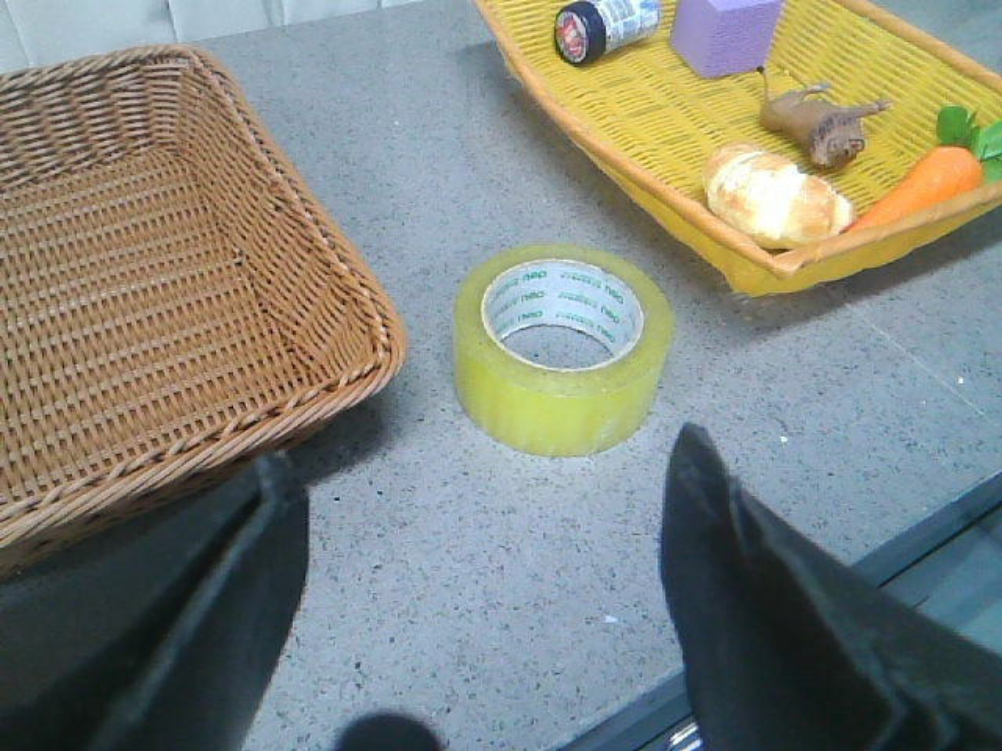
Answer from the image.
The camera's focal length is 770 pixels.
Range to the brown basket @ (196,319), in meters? around 0.414 meters
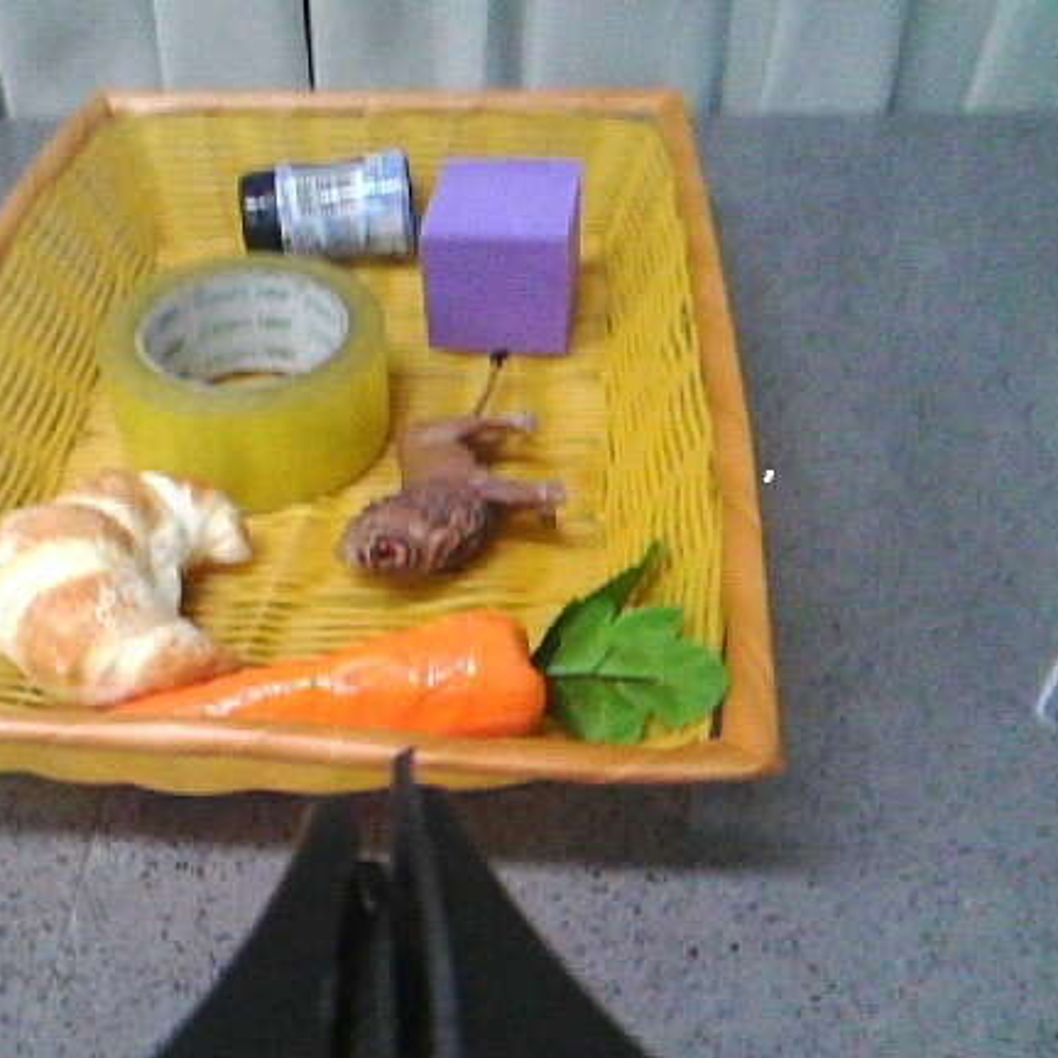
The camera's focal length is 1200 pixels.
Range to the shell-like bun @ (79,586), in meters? around 0.361 meters
